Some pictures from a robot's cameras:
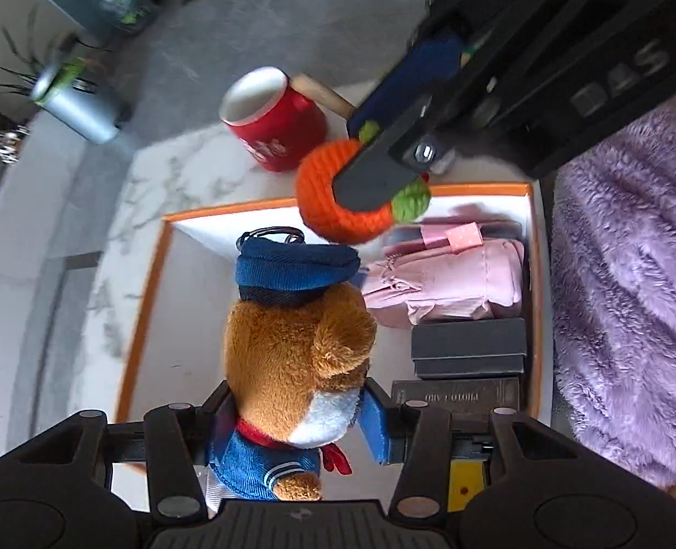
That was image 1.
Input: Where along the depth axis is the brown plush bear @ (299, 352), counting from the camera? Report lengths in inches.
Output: 4.6 inches
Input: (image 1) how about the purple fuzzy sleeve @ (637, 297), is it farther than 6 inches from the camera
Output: yes
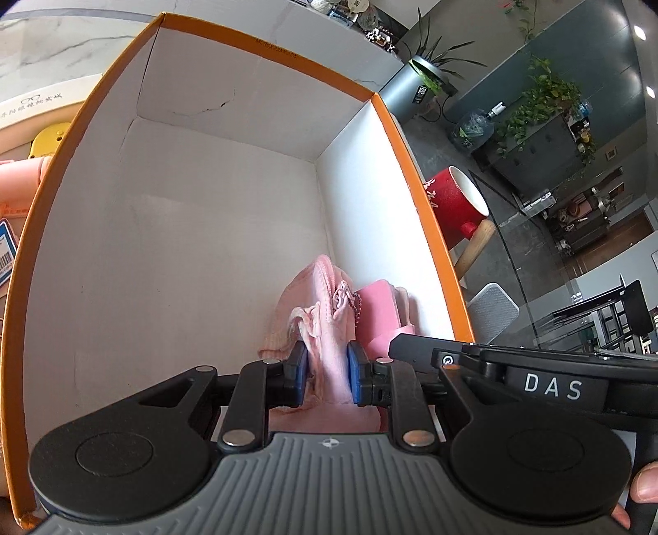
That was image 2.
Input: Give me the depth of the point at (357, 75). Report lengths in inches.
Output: 59.8 inches
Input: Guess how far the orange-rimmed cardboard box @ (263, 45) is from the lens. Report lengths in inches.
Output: 7.8 inches
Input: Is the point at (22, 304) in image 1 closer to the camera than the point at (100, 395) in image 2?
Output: no
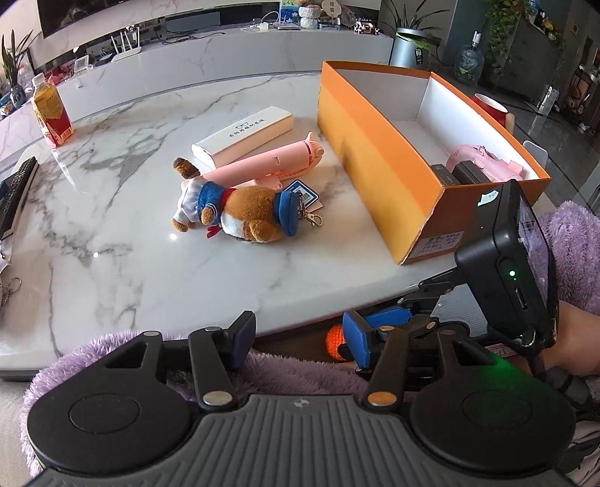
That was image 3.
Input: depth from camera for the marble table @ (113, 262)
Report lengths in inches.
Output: 10.5 inches
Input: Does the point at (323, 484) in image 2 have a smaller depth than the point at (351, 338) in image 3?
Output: yes
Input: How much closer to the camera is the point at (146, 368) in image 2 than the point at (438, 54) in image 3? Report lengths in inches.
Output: 67.1 inches
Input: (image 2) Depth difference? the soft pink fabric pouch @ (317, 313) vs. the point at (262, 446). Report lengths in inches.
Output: 3.5 inches
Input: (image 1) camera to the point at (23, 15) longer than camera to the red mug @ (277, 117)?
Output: yes
